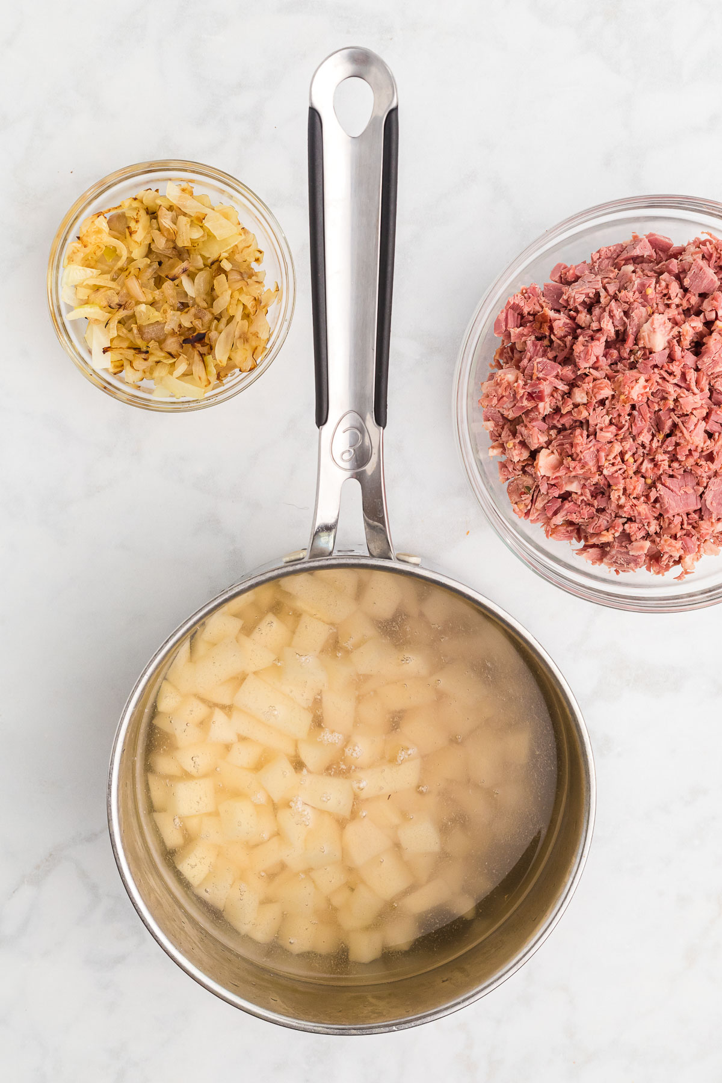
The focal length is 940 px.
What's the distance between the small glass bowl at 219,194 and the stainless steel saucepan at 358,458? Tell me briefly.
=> My estimate is 13.0 cm.
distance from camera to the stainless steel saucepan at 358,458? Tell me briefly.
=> That's 34.1 cm.
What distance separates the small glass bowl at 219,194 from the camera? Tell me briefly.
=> 38.1 cm or so.
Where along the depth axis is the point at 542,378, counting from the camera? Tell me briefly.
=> Its depth is about 32.9 cm.
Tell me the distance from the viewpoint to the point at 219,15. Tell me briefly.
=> Looks like 38.5 cm.
